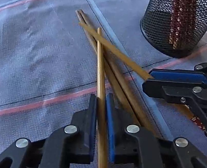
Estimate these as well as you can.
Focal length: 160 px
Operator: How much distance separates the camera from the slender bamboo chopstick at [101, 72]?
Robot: 13.9 centimeters.
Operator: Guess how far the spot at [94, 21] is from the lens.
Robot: 18.0 centimeters.
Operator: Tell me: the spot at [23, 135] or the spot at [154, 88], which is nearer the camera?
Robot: The spot at [23, 135].
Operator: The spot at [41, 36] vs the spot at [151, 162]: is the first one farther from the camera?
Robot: Yep.
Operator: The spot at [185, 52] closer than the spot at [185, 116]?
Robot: Nope.
